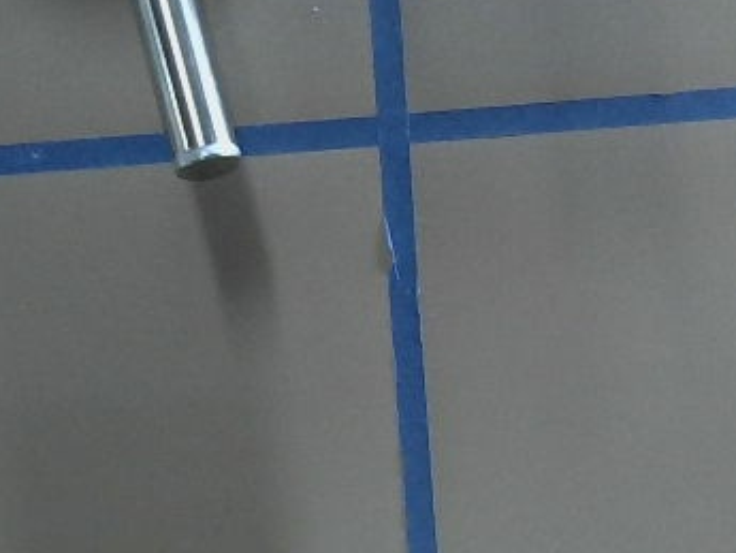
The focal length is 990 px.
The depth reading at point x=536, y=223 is 12.7 inches.
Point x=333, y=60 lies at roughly 12.9 inches from the camera.
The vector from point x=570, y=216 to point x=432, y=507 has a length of 4.1 inches.
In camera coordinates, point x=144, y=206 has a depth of 12.9 inches.
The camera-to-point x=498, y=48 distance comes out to 12.8 inches.
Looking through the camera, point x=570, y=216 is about 12.7 inches away.
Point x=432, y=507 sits 12.6 inches from the camera.
